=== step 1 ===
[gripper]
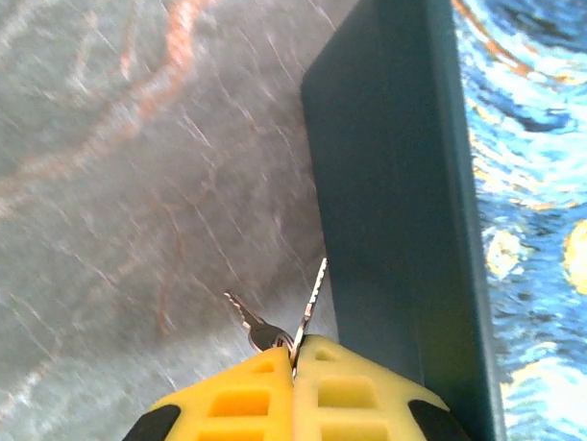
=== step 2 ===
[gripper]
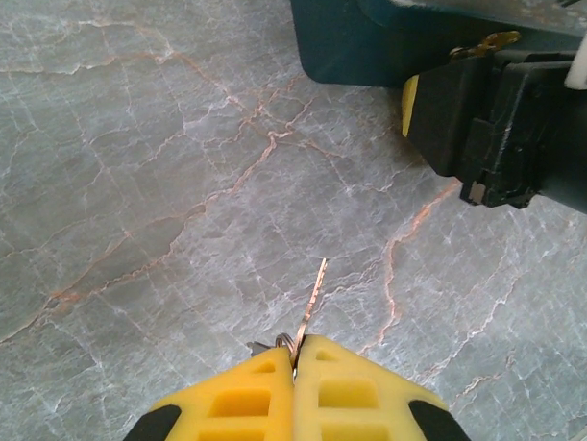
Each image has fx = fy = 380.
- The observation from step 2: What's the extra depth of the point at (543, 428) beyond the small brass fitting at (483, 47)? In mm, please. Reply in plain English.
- Around 72 mm deeper.
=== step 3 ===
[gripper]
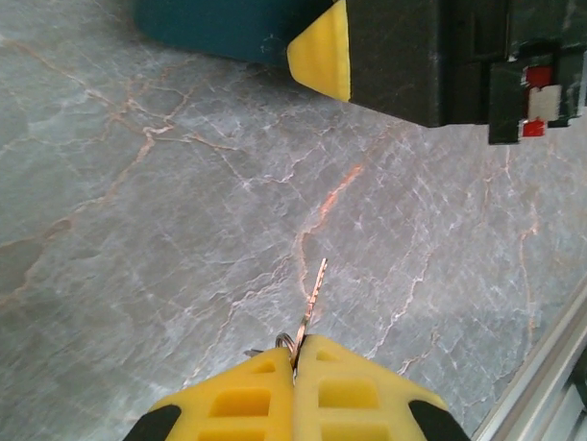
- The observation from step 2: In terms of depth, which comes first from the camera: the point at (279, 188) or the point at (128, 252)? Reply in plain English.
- Closer: the point at (128, 252)
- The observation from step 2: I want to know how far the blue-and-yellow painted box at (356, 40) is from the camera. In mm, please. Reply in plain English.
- Approximately 188 mm.
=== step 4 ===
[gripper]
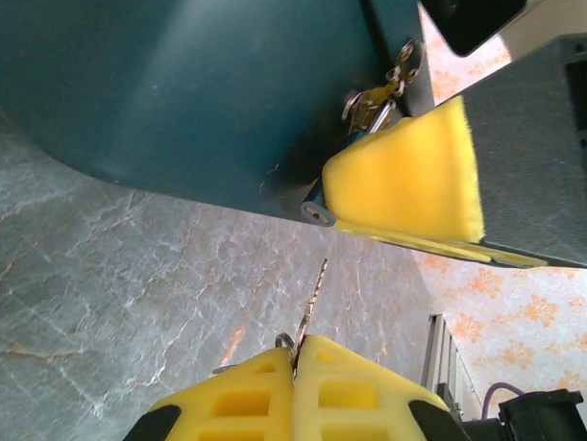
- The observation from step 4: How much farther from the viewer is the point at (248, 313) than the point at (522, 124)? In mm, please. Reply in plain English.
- The point at (248, 313) sits 126 mm further back.
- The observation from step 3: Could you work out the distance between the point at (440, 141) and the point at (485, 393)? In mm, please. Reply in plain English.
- approx 194 mm
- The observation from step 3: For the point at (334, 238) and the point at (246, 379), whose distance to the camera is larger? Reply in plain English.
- It's the point at (334, 238).
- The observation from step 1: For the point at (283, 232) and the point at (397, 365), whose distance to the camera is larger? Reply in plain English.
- The point at (283, 232) sits farther back.
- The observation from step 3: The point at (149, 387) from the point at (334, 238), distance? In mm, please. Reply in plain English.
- My estimate is 124 mm.
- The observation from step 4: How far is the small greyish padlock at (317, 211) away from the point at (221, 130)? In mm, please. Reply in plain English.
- Close to 40 mm.
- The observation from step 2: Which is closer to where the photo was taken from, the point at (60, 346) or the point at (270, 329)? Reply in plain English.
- The point at (60, 346) is closer to the camera.
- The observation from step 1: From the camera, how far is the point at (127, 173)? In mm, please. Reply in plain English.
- 111 mm, roughly.
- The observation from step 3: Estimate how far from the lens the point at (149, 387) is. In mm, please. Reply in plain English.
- Estimated at 151 mm.
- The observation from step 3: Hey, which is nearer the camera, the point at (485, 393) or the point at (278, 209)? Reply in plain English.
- I'd say the point at (278, 209).
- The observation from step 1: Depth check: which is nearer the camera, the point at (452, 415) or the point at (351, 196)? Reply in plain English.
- The point at (452, 415).
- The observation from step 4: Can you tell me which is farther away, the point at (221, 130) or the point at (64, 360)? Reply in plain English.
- Farther: the point at (64, 360)
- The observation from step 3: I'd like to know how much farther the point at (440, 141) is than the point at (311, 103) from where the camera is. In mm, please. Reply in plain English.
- 73 mm.
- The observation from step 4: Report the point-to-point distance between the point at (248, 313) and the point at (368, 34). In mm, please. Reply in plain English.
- About 165 mm.
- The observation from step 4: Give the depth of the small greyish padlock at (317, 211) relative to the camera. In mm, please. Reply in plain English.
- 105 mm, roughly.
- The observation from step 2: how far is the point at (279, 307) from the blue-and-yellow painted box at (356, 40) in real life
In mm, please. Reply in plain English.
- It comes to 140 mm.
